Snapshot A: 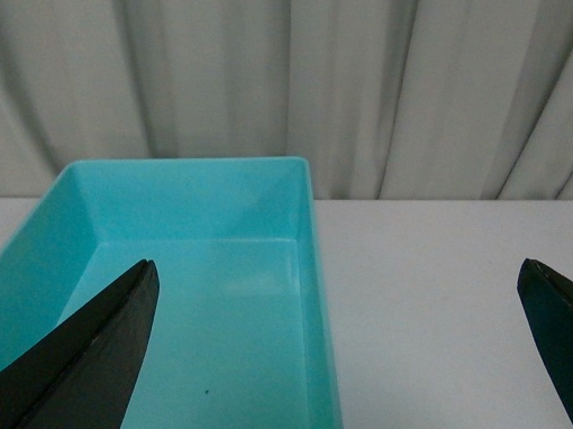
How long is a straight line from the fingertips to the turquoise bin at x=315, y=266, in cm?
about 22.4 cm
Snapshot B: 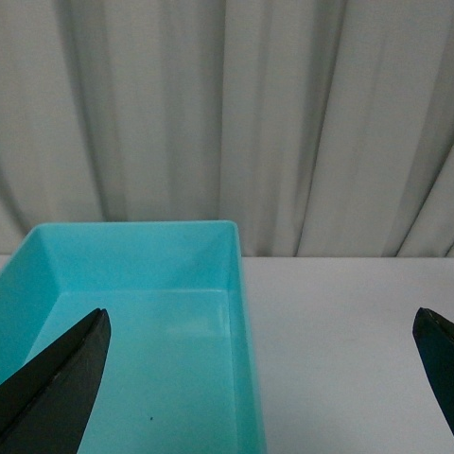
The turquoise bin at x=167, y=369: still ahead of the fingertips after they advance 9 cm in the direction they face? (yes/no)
yes
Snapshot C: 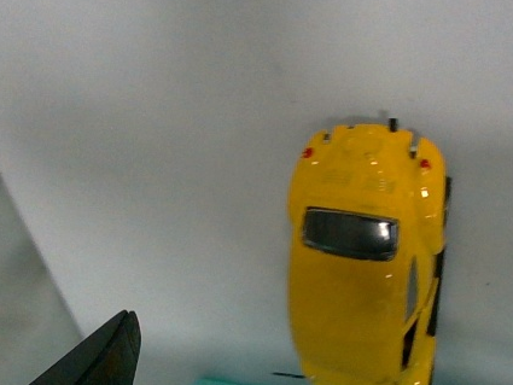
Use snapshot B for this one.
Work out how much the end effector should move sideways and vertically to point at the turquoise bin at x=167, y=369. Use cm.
6.5 cm left, then 25.0 cm down
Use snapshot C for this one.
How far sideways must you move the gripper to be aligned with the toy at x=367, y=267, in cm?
1.4 cm right
